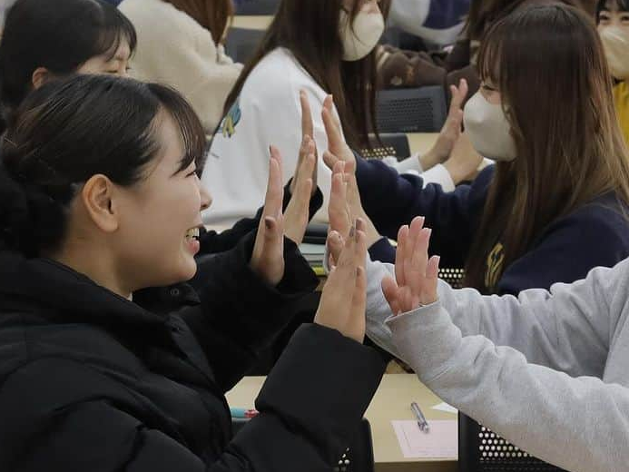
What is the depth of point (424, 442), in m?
2.340
